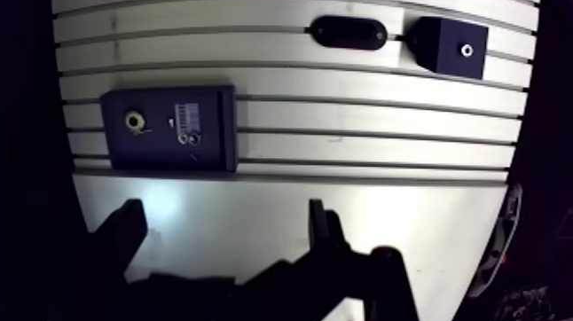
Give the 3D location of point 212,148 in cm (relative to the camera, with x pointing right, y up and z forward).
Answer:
(-11.3, 1.8, 51.2)

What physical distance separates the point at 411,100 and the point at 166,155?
38.8 centimetres

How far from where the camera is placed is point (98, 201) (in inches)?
21.49

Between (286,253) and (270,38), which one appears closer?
(270,38)

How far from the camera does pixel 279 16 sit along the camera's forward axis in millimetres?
438

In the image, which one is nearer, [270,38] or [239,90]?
[270,38]

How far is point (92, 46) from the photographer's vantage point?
0.45 m

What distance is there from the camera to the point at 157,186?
0.53m

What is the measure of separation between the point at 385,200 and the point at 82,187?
536 mm

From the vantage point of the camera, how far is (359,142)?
513 millimetres

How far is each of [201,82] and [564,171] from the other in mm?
2180

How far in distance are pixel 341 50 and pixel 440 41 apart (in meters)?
0.14

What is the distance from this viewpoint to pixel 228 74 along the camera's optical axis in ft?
1.55

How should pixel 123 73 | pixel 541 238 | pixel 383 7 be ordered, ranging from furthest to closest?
pixel 541 238 → pixel 123 73 → pixel 383 7

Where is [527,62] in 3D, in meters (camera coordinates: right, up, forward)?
(0.408, 0.169, 0.453)

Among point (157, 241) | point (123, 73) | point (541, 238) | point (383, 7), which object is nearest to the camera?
point (383, 7)

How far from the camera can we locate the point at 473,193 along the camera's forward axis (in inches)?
21.29

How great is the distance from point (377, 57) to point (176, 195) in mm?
383

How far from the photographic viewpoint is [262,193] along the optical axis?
0.54 m

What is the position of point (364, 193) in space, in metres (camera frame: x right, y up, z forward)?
(0.128, -0.054, 0.542)

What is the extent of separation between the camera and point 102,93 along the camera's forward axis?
1.581 feet

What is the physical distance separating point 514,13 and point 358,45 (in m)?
0.28

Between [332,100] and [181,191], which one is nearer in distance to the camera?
[332,100]
